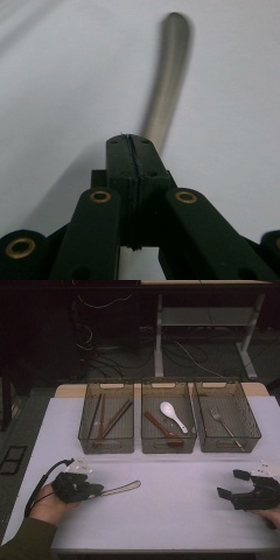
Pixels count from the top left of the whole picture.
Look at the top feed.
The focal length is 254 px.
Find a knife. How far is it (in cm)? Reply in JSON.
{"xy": [164, 88], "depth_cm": 13.9}
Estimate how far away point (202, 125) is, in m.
0.133
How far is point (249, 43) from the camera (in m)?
0.156
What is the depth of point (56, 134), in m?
0.124
